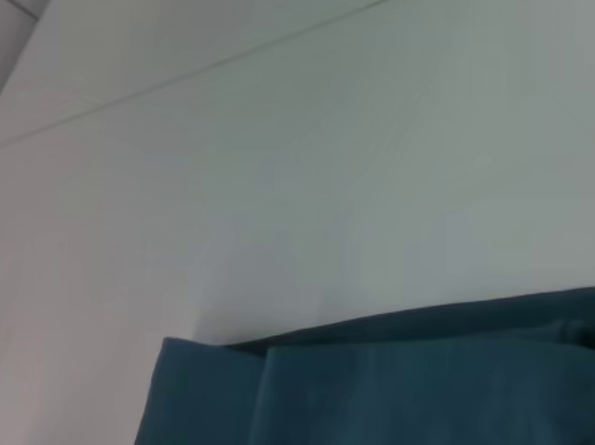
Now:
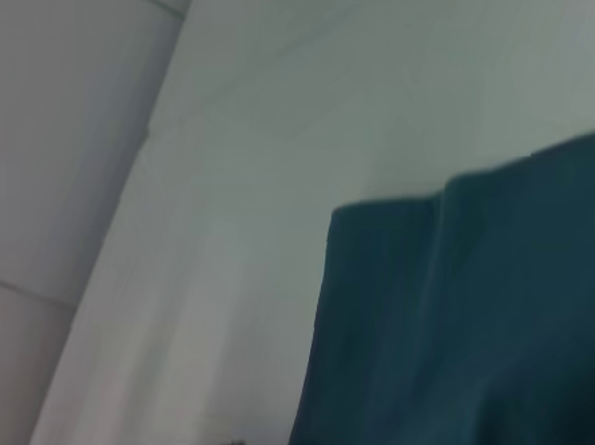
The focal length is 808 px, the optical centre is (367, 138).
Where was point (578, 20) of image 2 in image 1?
[507, 145]
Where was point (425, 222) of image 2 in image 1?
[303, 365]
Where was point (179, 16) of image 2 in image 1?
[33, 18]
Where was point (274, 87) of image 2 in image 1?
[133, 133]
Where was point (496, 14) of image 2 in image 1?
[409, 111]
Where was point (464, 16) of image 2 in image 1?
[371, 105]
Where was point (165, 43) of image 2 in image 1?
[9, 47]
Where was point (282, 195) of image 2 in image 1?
[126, 272]
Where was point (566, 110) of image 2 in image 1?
[486, 253]
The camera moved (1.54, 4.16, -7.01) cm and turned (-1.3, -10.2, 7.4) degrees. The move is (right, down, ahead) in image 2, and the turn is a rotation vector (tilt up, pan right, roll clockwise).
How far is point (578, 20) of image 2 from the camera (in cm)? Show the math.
Match in image 1: (507, 145)
Lens distortion: small
Without the rotation = (507, 145) rotated by (1.3, 10.2, -7.4) degrees = (660, 98)
Parallax in x = 660 - 578 = 82 px
Pixels from centre = 660 - 367 = 293 px
Depth = (focal length · move right - pixels from centre · move ahead) / parallax = (808 · 1.54 - 293 · (-7.01)) / 82 = (1244.32 - (-2053.93)) / 82 = 3298.25 / 82 = 40.2 cm
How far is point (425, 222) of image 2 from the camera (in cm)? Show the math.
Match in image 1: (303, 365)
Lens distortion: small
Without the rotation = (303, 365) rotated by (1.3, 10.2, -7.4) degrees = (475, 343)
Parallax in y = 343 - 222 = 121 px
Pixels from centre = 343 - 138 = 205 px
Depth = (focal length · move down - pixels from centre · move ahead) / parallax = (808 · 4.16 - 205 · (-7.01)) / 121 = (3361.28 - (-1437.05)) / 121 = 4798.33 / 121 = 39.7 cm
